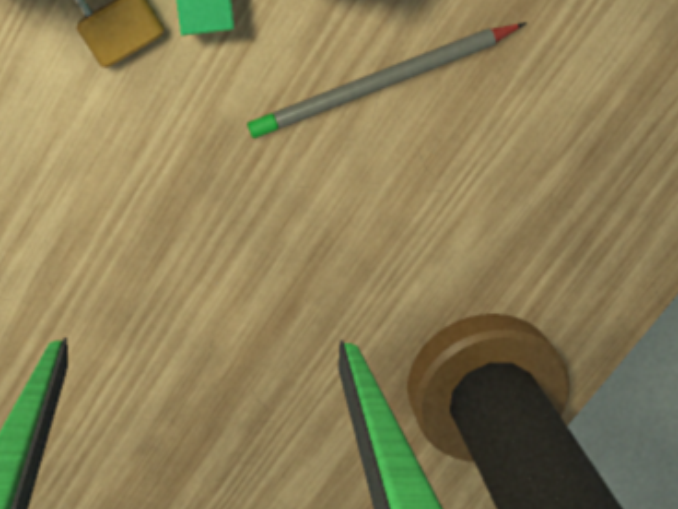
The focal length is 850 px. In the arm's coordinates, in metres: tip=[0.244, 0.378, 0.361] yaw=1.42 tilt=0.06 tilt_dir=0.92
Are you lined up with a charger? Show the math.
Charger: at (118, 23)
Spot straight below the gripper: (177, 25)
Error right in the image ≈ -0.028 m
Error up in the image ≈ 0.004 m
Image right, in the arm's axes = (cos(yaw), sin(yaw)) = (cos(1.42), sin(1.42)) = (0.150, 0.989)
Image up, in the arm's axes = (-sin(yaw), cos(yaw)) = (-0.989, 0.150)
Move = error right × image right + error up × image up = -0.028 × (0.150, 0.989) + 0.004 × (-0.989, 0.150) = (-0.008, -0.027) m
New position = tip + move = (0.244, 0.378) + (-0.008, -0.027) = (0.236, 0.351) m
Length of the move = √((-0.008)² + (-0.027)²) = 0.028 m
Lined up (within 0.02 m)? 0.028 ≥ 0.02, so no
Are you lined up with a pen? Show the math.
Pen: at (380, 80)
Spot straight below the gripper: (177, 25)
Error right in the image ≈ 0.102 m
Error up in the image ≈ -0.027 m
Image right, in the arm's axes = (cos(yaw), sin(yaw)) = (cos(1.42), sin(1.42)) = (0.150, 0.989)
Image up, in the arm's axes = (-sin(yaw), cos(yaw)) = (-0.989, 0.150)
Move = error right × image right + error up × image up = 0.102 × (0.150, 0.989) + (-0.027) × (-0.989, 0.150) = (0.042, 0.097) m
New position = tip + move = (0.244, 0.378) + (0.042, 0.097) = (0.286, 0.475) m
Length of the move = √(0.042² + 0.097²) = 0.106 m
Lined up (within 0.02 m)? 0.106 ≥ 0.02, so no
